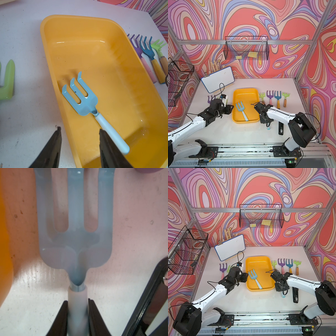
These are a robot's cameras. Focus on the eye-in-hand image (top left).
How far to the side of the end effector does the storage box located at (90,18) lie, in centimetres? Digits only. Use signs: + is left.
-2.9
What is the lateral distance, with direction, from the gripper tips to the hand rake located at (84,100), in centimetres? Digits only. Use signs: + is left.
-1.3
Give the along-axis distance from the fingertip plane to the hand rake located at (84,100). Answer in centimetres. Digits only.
13.1
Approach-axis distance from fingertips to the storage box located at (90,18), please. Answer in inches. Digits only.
9.4
